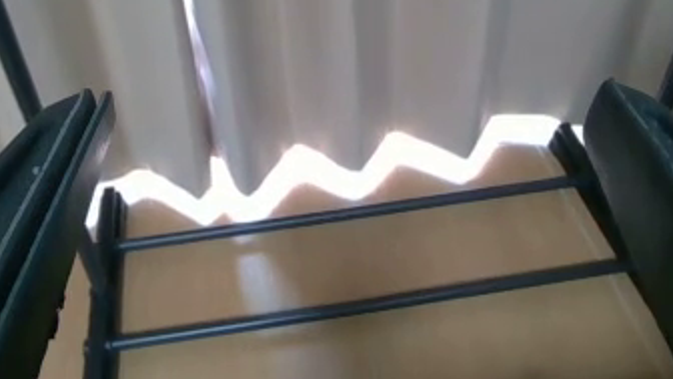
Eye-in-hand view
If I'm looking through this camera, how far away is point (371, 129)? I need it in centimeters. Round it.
100 centimeters
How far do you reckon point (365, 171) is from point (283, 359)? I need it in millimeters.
335 millimeters
